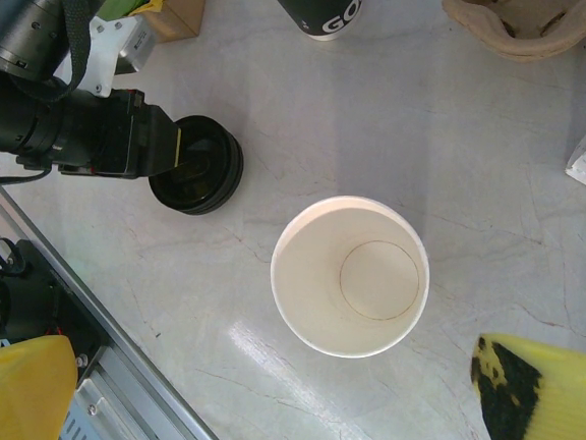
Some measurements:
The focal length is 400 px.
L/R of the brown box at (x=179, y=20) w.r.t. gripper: Left.
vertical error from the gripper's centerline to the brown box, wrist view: 6 cm up.
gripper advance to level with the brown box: 40 cm.
